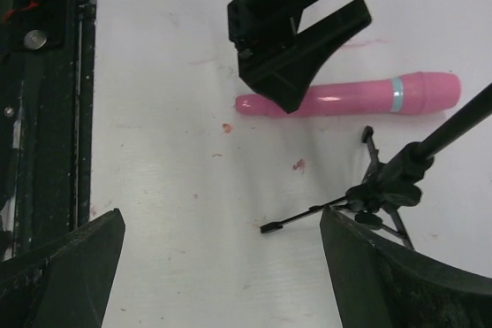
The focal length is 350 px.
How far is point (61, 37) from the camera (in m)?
0.442
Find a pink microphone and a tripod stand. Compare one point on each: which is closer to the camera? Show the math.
Pink microphone: pixel (420, 92), depth ~ 35.5 cm
Tripod stand: pixel (387, 188), depth ~ 21.7 cm
Comparison: 21.7 < 35.5
Answer: tripod stand
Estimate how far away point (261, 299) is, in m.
0.342
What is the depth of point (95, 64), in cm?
43.3
